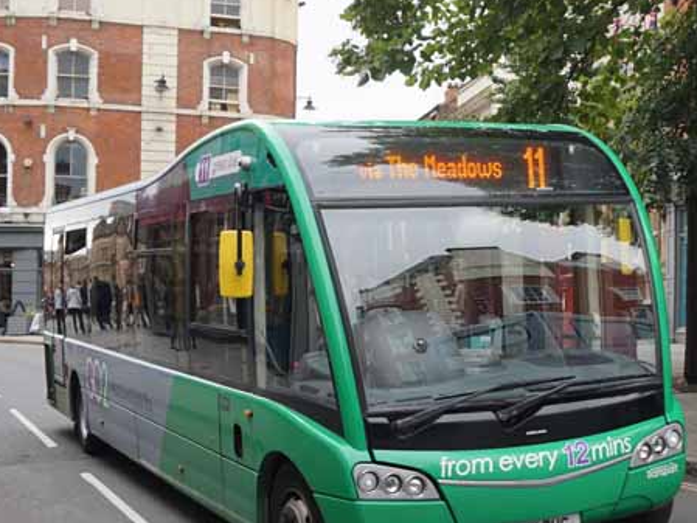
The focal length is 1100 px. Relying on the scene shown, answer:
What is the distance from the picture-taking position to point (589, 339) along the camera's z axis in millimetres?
6201

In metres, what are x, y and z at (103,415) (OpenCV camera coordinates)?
(-2.31, 1.45, 10.53)

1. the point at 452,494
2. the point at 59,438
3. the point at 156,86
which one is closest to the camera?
the point at 452,494

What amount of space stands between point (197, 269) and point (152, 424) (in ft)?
5.40

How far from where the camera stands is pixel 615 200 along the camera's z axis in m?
6.47

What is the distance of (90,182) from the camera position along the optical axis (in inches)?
1781

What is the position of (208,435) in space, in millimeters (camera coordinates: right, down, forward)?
(-913, 1139, 7256)

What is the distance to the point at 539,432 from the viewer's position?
18.4ft

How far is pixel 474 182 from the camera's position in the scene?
6228 mm

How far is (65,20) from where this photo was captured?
45013 mm

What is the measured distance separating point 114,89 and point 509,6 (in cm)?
3282

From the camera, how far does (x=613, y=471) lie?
581 cm

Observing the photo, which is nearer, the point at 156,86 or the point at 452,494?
the point at 452,494

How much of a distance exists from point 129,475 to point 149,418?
5.24 ft

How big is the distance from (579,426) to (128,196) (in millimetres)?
5433

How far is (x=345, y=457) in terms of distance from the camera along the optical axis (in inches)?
213

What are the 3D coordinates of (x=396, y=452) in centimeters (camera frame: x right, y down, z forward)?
(24, 94, 541)

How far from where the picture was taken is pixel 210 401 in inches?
283

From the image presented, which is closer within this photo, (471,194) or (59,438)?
(471,194)

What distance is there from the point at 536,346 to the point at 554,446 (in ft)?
2.08

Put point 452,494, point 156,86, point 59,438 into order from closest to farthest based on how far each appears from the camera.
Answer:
point 452,494 → point 59,438 → point 156,86

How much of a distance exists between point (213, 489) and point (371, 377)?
6.88ft
